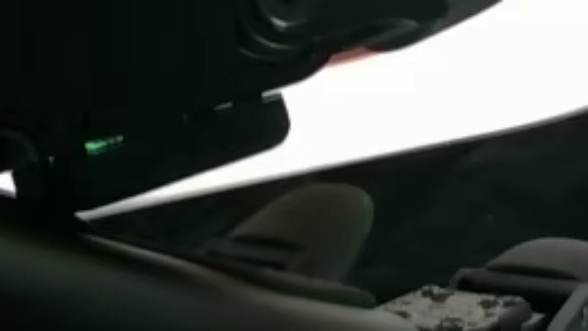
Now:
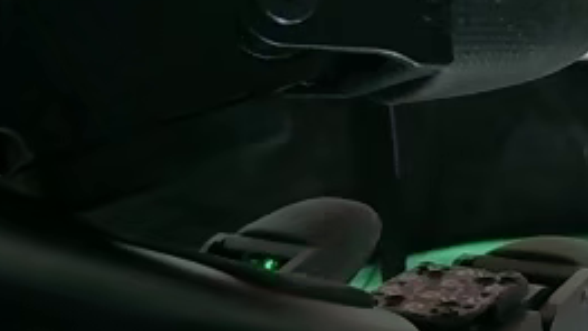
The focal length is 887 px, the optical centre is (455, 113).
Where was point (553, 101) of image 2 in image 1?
out of view
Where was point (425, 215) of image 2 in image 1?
out of view
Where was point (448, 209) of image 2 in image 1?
out of view
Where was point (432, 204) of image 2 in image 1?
out of view
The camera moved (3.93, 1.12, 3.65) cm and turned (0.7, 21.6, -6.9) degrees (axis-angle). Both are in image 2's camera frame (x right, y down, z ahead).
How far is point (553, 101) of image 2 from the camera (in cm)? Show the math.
Same point in image 1: out of view, so can't triangulate
Depth: about 79.0 cm
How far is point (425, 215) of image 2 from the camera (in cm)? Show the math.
Same point in image 1: out of view, so can't triangulate
Depth: about 80.4 cm
